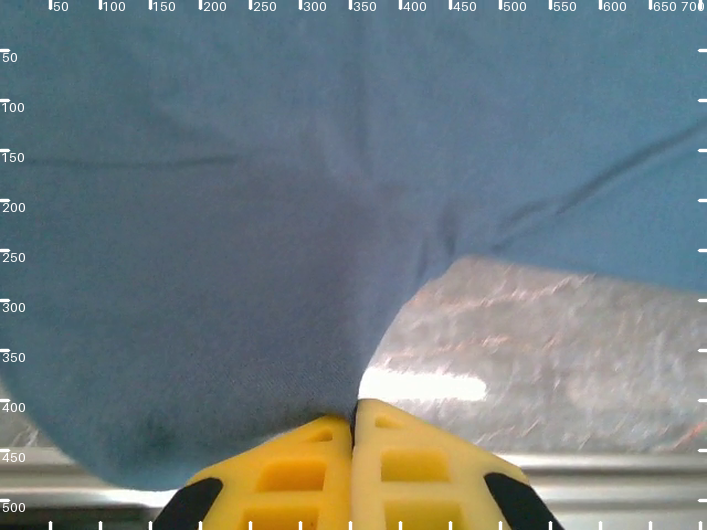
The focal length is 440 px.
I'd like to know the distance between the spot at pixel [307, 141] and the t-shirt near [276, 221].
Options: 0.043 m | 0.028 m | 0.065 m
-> 0.043 m
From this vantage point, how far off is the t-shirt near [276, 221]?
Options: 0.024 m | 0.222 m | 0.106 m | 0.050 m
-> 0.222 m
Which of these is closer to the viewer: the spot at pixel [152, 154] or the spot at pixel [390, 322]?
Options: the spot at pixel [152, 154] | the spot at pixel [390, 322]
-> the spot at pixel [152, 154]
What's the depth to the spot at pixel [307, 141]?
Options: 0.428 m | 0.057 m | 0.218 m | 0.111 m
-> 0.218 m
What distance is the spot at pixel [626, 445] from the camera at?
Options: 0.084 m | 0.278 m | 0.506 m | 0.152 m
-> 0.278 m
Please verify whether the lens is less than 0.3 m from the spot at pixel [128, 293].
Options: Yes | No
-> Yes
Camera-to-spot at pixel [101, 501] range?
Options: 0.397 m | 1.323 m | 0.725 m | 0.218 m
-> 0.218 m
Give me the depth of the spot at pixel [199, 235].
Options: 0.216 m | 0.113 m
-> 0.216 m
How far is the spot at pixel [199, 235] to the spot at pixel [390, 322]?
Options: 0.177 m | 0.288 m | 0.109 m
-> 0.109 m
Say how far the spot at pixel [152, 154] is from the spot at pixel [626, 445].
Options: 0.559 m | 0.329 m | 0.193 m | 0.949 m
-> 0.329 m
